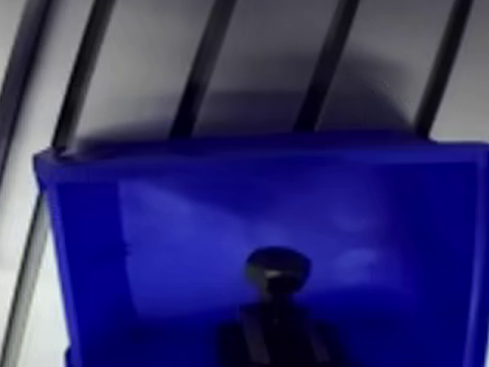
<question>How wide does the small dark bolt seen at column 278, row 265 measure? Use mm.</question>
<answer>Something like 18 mm.</answer>
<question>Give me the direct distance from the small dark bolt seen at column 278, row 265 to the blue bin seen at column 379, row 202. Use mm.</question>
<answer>They're about 115 mm apart.</answer>
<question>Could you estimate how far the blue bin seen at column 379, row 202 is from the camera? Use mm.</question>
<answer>The camera is 256 mm from the blue bin seen at column 379, row 202.</answer>
